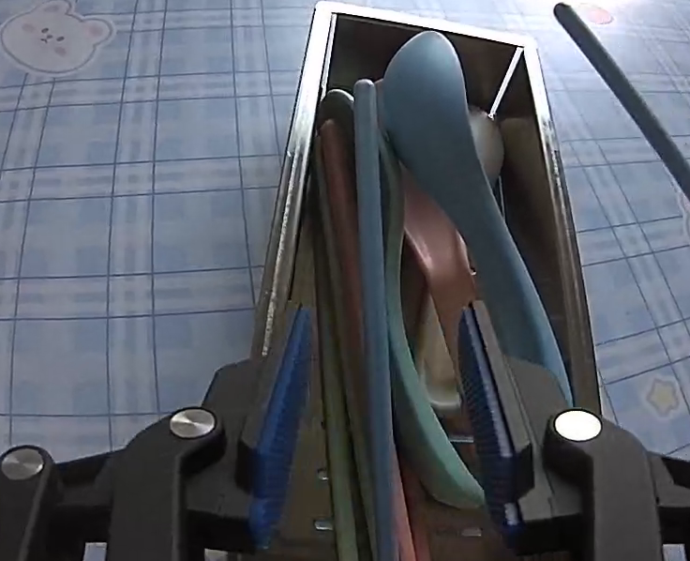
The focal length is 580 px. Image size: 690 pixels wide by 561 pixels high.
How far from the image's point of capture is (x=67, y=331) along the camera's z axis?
181mm

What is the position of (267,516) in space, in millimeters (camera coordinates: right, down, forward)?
(-11, 35, 79)

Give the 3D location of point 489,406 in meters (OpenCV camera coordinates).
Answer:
(0.023, 0.021, 0.092)

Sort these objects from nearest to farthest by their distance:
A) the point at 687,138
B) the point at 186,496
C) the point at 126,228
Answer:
the point at 186,496, the point at 126,228, the point at 687,138

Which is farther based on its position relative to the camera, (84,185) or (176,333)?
(84,185)

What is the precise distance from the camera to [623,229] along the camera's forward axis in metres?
0.234

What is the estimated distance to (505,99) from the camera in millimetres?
231

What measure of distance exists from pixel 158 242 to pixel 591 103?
0.222 metres

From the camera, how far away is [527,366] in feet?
0.340

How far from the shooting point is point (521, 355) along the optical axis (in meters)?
0.163

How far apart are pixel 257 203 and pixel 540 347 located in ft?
0.382

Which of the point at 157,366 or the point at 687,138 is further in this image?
the point at 687,138

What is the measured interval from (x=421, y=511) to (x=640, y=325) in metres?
0.116

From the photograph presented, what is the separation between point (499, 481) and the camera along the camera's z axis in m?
0.081

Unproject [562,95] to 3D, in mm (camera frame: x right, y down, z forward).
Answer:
(112, -93, 271)

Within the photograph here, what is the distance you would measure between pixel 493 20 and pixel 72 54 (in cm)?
22.9

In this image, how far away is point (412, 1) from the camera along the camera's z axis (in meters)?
0.293

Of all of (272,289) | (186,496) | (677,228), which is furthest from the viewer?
(677,228)

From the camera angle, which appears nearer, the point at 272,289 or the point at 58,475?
the point at 58,475

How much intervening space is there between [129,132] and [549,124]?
0.554 ft

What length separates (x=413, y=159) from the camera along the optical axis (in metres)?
0.178

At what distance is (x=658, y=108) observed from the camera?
0.279 meters
